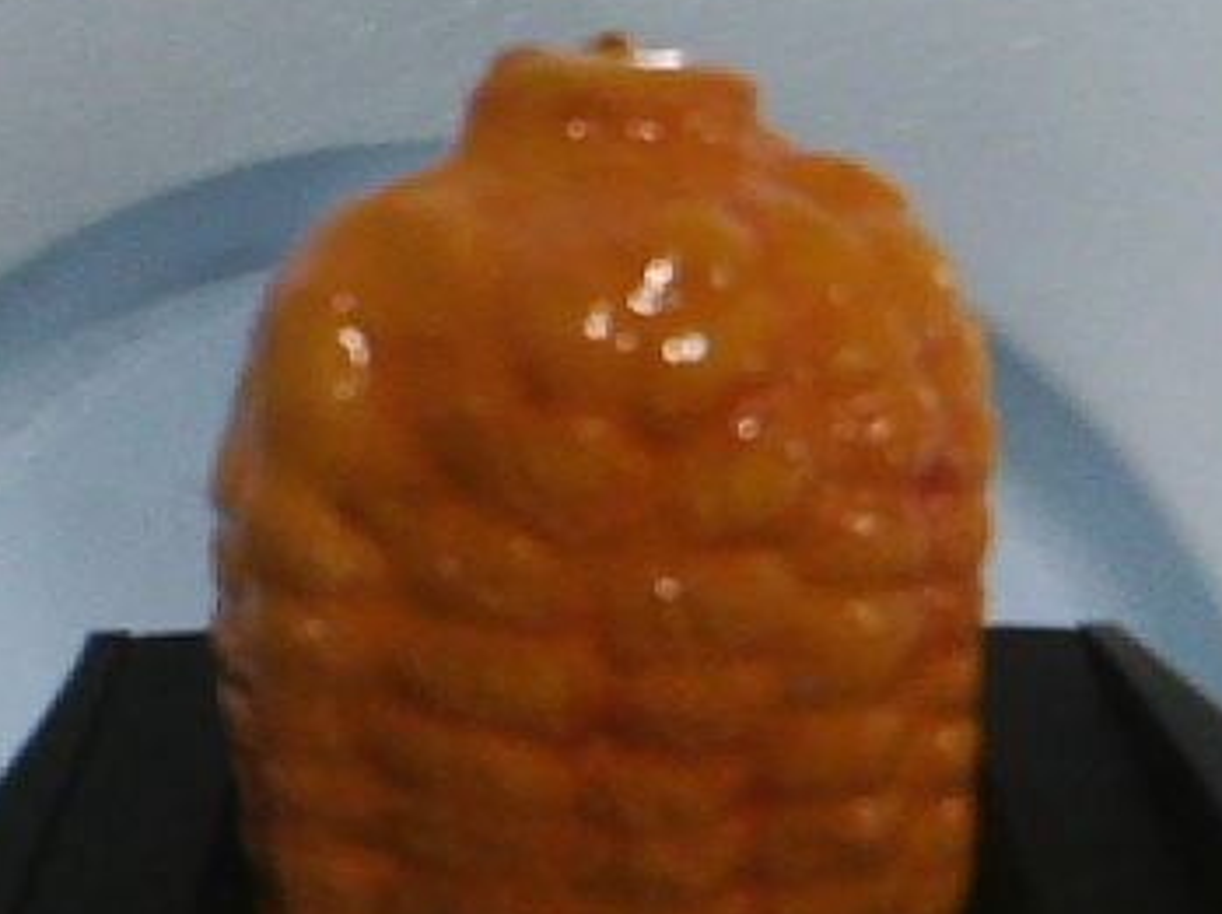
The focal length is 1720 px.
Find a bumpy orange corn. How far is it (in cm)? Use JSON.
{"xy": [607, 464], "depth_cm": 8.6}
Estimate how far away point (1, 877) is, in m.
0.088
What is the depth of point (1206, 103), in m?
0.213
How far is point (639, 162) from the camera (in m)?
0.095
